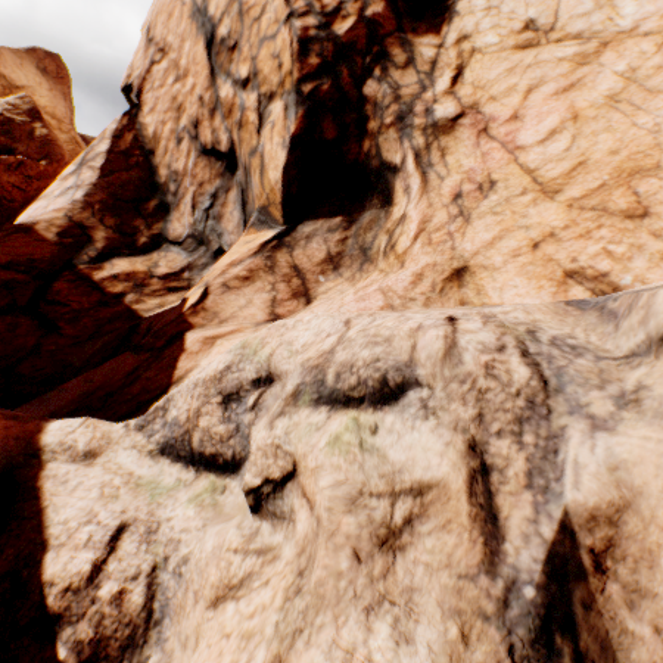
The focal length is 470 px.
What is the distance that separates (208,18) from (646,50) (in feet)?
46.0

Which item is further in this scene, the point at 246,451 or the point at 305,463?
the point at 246,451

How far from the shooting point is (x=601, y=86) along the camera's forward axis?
880cm

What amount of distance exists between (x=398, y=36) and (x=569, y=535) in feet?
42.9

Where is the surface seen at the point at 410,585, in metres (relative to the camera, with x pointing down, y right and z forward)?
(1.39, 0.45, 2.73)

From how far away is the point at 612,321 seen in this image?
10.1 feet

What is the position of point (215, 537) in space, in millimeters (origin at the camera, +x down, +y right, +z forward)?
(1885, -1045, 4765)

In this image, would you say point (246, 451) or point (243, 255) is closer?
point (246, 451)

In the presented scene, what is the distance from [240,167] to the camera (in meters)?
15.2

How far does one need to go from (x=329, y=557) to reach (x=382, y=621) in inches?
17.5

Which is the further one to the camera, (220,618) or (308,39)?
(308,39)

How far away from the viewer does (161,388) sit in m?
9.03

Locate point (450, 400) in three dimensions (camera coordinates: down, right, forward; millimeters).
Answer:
(441, 798, 3120)

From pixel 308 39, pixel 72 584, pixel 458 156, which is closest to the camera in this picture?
pixel 72 584

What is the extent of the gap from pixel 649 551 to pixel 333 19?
13.7m

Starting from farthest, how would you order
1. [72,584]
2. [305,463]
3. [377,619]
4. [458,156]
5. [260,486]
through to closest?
[458,156] > [72,584] > [260,486] > [305,463] > [377,619]

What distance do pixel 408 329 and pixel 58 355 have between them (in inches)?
511

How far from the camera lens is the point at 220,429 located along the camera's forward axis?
587cm

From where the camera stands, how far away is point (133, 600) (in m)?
5.00

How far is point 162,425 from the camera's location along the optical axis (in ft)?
21.5

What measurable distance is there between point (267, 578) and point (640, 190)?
312 inches

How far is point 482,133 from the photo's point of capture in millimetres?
9835

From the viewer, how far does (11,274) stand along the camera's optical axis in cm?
1491
